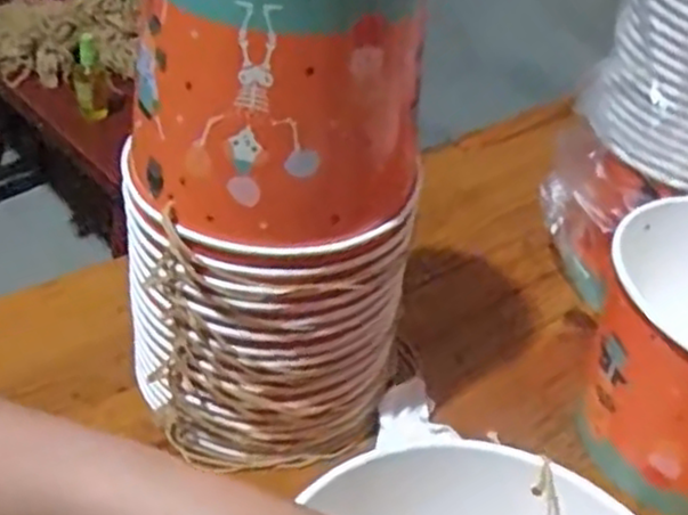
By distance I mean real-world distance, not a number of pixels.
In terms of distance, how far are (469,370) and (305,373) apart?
162 mm

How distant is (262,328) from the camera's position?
42.5 cm

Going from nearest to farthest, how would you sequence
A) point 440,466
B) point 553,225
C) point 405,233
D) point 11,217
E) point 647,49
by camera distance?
point 440,466 < point 405,233 < point 647,49 < point 553,225 < point 11,217

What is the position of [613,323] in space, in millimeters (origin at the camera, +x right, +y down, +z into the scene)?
(154, 37, 472)

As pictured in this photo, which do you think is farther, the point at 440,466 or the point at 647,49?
the point at 647,49

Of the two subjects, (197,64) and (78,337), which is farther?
(78,337)

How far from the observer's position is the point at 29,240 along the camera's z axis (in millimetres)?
1617

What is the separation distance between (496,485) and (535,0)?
0.840 metres

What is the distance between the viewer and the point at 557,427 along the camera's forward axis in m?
0.530

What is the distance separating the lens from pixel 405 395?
52.4 cm

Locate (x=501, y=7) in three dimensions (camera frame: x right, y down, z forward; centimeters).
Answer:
(20.2, -32.2, 105.2)

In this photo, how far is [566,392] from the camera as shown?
1.811ft

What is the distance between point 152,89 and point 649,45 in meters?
0.305

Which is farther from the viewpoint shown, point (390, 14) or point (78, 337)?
point (78, 337)

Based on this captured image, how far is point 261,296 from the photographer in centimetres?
41.2

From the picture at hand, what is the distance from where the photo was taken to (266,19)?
13.07 inches

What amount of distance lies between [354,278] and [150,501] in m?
0.211

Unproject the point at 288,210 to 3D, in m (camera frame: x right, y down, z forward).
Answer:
(-0.027, -0.022, 0.387)

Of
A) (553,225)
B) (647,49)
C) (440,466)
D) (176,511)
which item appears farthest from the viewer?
(553,225)

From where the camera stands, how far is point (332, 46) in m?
0.348

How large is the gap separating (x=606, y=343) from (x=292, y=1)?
27.5 cm

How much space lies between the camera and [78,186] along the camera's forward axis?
5.639ft

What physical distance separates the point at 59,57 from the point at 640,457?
3.475 ft
